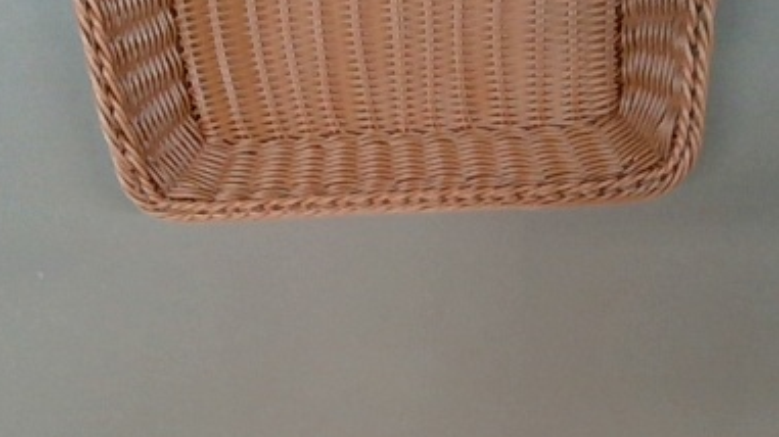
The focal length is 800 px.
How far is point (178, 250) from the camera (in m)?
0.559
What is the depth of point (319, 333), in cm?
58.5
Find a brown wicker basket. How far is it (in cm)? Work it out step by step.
Pixel: (340, 17)
Edges: (80, 21), (710, 21)
Apparent size = 710 - 80 = 630 px
Physical size: about 34.3 cm
Distance from the camera = focal length * physical size / apparent size = 800 * 34.3 / 630 = 43.6 cm
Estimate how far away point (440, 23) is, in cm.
48.5
